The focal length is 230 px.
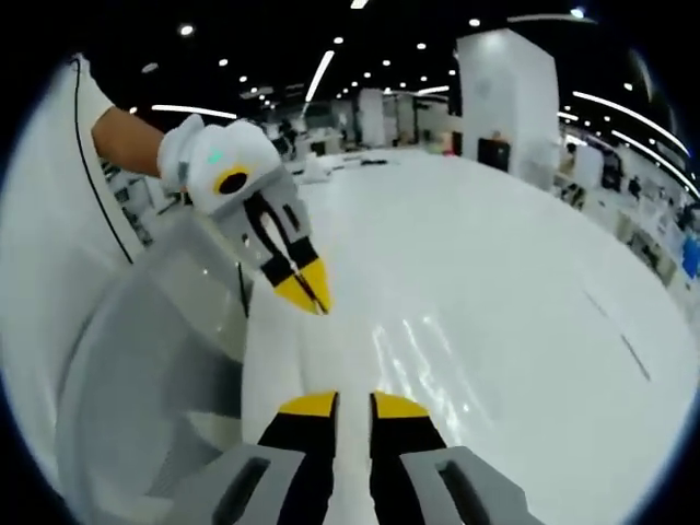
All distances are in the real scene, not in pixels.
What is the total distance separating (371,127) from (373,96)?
800 millimetres

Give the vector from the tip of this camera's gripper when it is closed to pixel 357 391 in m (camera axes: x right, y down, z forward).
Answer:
(-0.005, 0.058, 0.088)

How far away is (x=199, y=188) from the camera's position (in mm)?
127

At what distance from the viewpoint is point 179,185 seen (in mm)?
129

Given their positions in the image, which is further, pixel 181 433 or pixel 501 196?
pixel 501 196

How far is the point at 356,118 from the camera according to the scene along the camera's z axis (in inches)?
173.59

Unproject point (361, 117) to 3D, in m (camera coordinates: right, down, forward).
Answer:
(0.249, -3.737, 4.394)

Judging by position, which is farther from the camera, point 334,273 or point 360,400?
point 334,273

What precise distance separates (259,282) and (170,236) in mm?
174

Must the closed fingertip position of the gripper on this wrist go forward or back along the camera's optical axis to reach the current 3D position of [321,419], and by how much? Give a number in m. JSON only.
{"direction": "back", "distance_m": 0.054}

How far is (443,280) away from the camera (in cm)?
33.8

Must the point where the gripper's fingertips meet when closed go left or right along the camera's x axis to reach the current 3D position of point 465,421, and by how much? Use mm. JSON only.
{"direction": "right", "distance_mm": 99}

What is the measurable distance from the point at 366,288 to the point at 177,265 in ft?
0.954

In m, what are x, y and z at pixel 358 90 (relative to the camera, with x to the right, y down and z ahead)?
(0.172, -4.336, 3.991)

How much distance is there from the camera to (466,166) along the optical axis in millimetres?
1057

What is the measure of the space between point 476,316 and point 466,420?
0.145 meters

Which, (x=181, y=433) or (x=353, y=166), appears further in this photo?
(x=353, y=166)

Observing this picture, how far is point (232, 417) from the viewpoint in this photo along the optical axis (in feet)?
0.657

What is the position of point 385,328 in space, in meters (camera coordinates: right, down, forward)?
(0.043, 0.061, 0.277)

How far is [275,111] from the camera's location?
4.198 meters

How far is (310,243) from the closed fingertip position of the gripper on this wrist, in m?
0.120

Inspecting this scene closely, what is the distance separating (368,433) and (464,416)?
0.312 ft

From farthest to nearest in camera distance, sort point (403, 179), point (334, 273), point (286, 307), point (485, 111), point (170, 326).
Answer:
point (485, 111), point (403, 179), point (334, 273), point (286, 307), point (170, 326)

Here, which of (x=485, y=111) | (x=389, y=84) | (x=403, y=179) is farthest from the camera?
(x=389, y=84)

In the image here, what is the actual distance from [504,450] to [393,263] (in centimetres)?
32.1

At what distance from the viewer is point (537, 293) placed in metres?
0.289

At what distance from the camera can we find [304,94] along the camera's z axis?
4.050 metres
